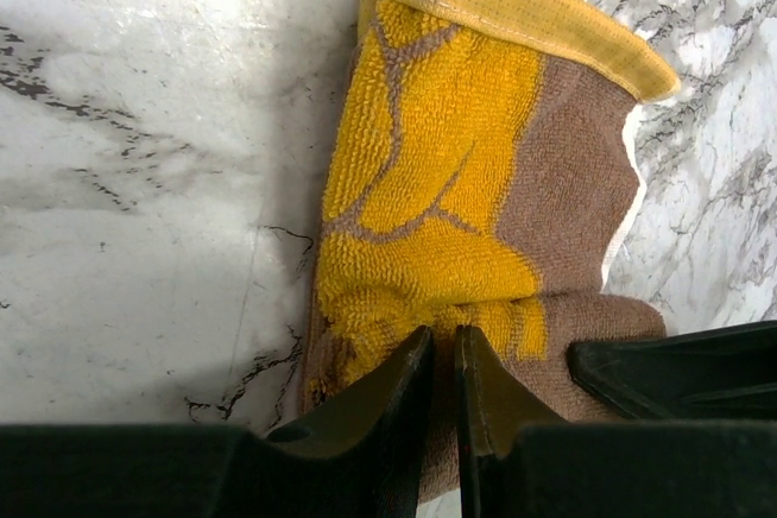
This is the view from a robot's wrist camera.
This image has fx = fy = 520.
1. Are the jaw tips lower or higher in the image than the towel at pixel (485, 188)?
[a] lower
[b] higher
a
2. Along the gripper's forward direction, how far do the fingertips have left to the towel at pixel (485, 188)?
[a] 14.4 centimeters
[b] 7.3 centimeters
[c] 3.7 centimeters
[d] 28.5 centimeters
c
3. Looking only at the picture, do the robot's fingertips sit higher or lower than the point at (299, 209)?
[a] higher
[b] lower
b
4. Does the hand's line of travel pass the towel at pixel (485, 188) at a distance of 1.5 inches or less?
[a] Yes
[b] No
a
